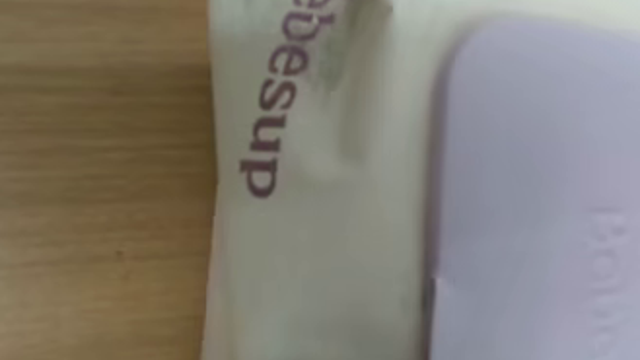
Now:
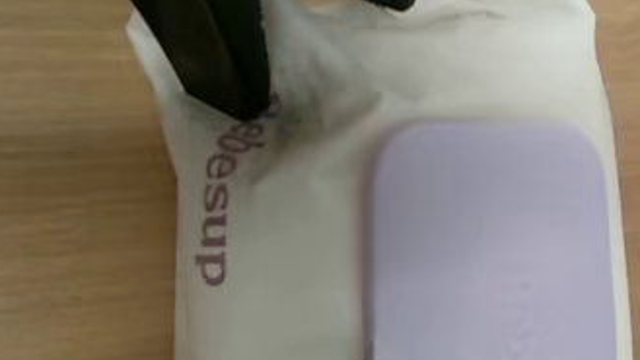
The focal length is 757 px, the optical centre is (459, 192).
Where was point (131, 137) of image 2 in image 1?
[185, 75]
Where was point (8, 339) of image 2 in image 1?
[44, 294]
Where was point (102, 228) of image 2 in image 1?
[149, 176]
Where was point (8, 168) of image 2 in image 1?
[49, 103]
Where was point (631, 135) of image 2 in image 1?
out of view
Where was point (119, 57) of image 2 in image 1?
out of view
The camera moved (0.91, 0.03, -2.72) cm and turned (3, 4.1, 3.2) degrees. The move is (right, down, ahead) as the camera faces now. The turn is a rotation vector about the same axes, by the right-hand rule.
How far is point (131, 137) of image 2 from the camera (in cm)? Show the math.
Same point in image 1: (185, 75)
Lens distortion: small
Without the rotation = (185, 75) rotated by (-3, -4.1, -3.2) degrees = (119, 130)
Disparity in x = 119 - 131 = -12 px
Pixels from centre = 119 - 459 = -340 px
Depth = (focal length * move right - pixels from centre * move ahead) / disparity = (757 * 0.91 - (-340) * (-2.72)) / (-12) = (688.87 - 924.8) / (-12) = -235.93 / (-12) = 19.7 cm
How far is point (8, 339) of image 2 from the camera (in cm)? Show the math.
Same point in image 1: (44, 294)
Lens distortion: small
Without the rotation = (44, 294) rotated by (-3, -4.1, -3.2) degrees = (-26, 366)
Disparity in x = -26 - 8 = -34 px
Pixels from centre = -26 - 459 = -485 px
Depth = (focal length * move right - pixels from centre * move ahead) / disparity = (757 * 0.91 - (-485) * (-2.72)) / (-34) = (688.87 - 1319.2) / (-34) = -630.33 / (-34) = 18.5 cm
